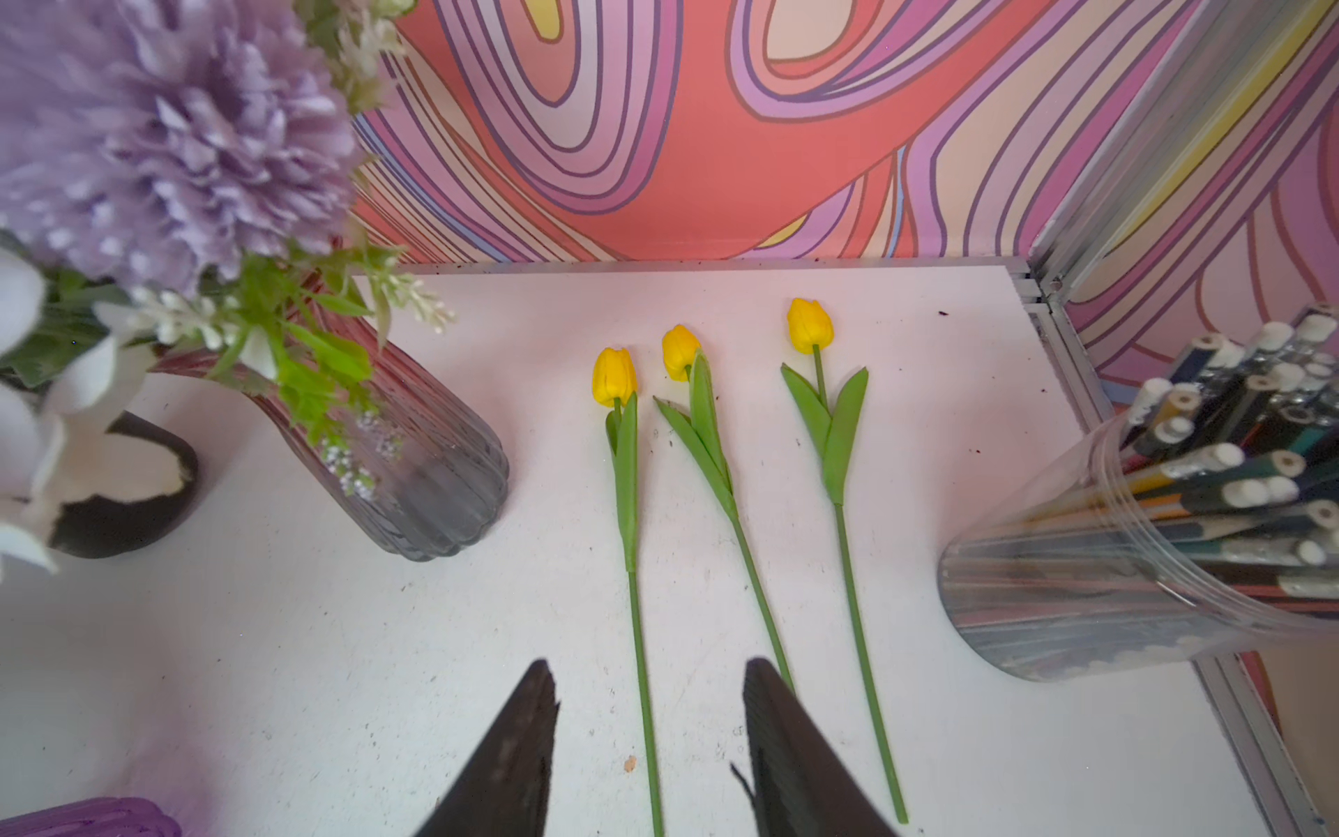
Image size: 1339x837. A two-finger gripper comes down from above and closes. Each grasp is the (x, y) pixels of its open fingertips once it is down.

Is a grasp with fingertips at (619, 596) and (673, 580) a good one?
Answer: No

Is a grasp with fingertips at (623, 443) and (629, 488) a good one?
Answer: No

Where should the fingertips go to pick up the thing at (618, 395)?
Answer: [[597, 464], [652, 459]]

